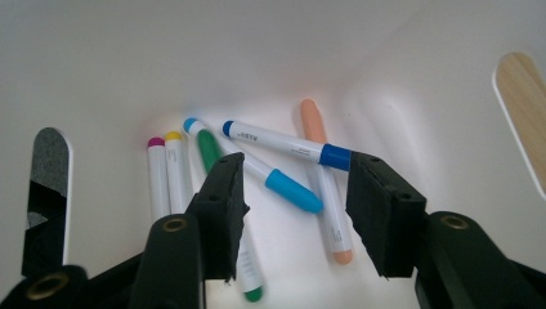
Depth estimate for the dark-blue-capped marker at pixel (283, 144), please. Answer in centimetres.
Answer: 23.1 cm
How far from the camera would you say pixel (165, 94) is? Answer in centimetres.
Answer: 21.1 cm
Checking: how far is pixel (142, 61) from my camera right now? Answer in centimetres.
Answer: 17.6 cm
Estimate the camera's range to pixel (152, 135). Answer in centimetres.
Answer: 23.7 cm
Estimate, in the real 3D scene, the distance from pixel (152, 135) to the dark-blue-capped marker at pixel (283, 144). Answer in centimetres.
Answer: 11.2 cm
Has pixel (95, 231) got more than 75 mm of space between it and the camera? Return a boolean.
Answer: true
